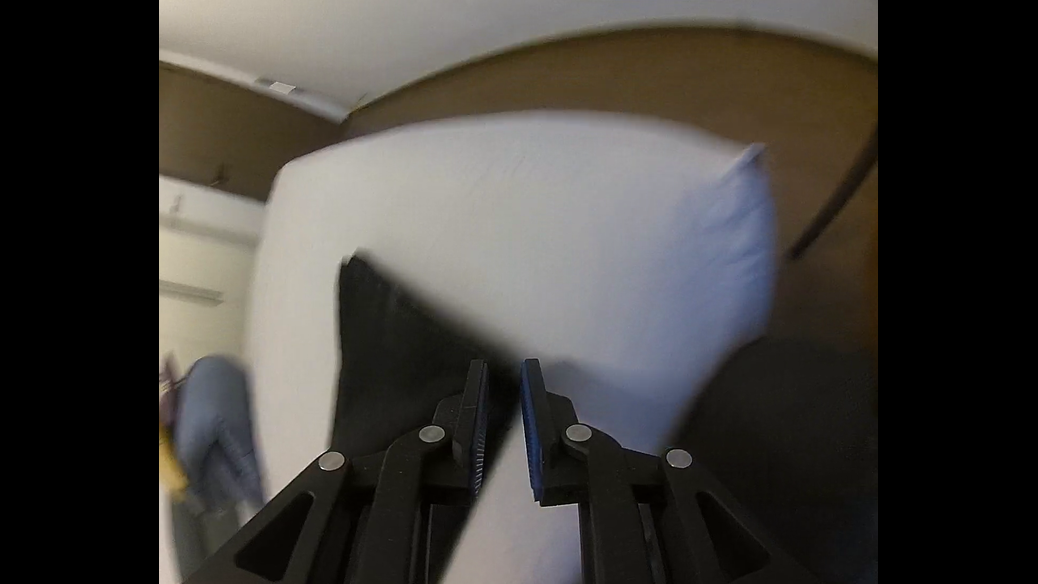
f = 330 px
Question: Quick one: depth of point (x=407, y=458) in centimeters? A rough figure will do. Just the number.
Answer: 7

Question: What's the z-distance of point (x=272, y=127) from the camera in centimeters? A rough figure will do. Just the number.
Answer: 192

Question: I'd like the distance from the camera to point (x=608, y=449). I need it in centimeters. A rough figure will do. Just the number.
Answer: 7

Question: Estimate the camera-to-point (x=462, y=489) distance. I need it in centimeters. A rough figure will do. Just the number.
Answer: 7

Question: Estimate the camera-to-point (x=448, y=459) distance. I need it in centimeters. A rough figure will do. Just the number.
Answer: 7

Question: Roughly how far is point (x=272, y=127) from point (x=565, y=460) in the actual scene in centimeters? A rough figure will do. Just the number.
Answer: 310

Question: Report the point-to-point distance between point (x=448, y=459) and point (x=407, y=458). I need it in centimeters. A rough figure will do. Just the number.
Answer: 1

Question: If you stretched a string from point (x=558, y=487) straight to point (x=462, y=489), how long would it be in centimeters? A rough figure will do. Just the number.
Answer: 2

